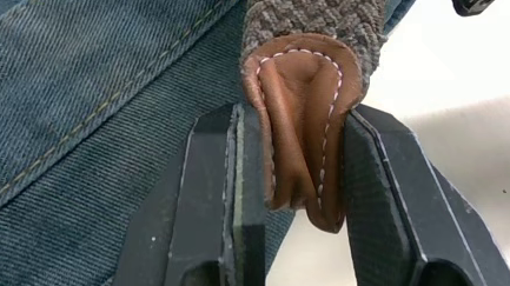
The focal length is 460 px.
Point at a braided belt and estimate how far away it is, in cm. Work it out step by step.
Pixel: (313, 22)
Edges: (246, 22), (382, 25)
Span in the image = √((382 - 246)² + (25 - 22)²) = 136 px
True span ≈ 3.0 cm
Distance = focal length × true span / span in the image = 460 × 3.0 / 136 = 10.1 cm
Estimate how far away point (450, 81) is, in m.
0.26
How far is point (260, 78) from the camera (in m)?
0.10
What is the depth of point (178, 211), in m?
0.06
